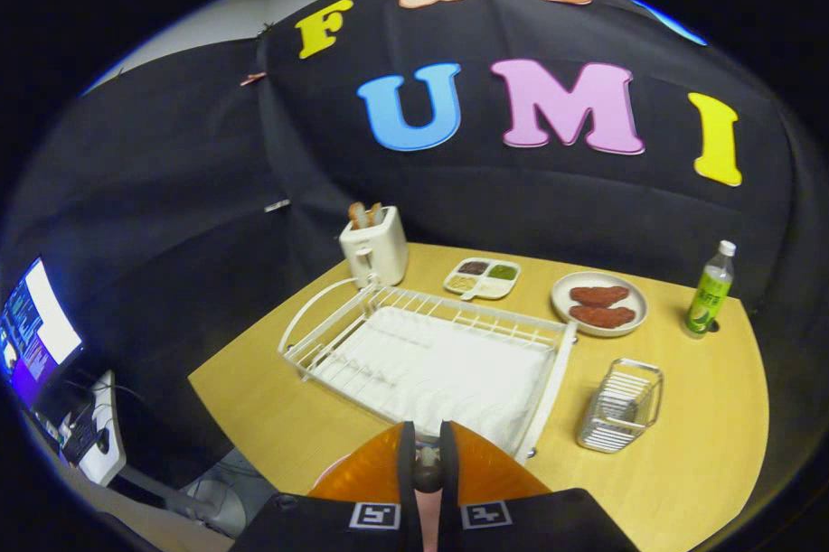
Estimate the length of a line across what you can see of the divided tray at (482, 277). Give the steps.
True size ≈ 16.2 cm
Opposite edges: (446, 279), (517, 279)
Size in the image = 517 − 446 = 71 px
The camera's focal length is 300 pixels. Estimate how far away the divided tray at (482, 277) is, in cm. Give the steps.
Depth = focal length × true size ÷ size in the image = 300 × 16.2 ÷ 71 = 68.5 cm
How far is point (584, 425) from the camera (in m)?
0.303
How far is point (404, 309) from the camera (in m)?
0.611
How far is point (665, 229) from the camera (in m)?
0.560
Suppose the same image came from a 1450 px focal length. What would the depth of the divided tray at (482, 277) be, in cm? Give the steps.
Depth = focal length × true size ÷ size in the image = 1450 × 16.2 ÷ 71 = 330.8 cm
